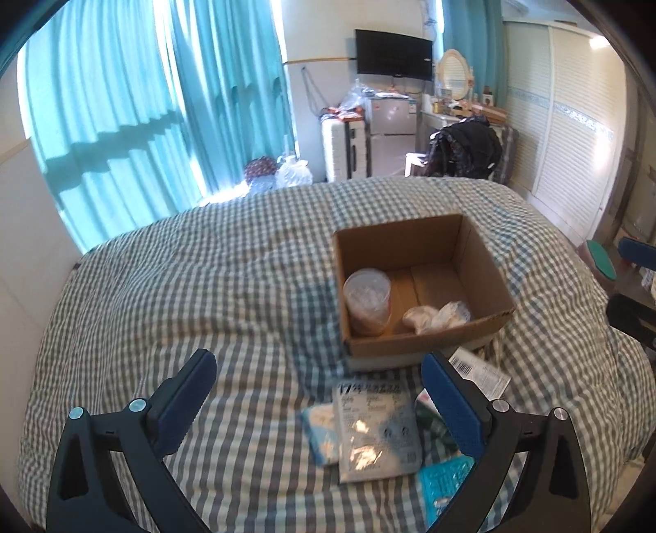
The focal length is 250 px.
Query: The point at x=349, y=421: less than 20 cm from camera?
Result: no
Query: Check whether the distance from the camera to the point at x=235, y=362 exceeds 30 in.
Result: no
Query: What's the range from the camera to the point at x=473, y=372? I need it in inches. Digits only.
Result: 8.5
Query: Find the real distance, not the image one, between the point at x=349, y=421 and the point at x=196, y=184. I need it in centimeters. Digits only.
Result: 223.0
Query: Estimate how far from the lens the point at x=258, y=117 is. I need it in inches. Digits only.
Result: 72.6
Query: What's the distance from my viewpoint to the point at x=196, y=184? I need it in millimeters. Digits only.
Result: 1917
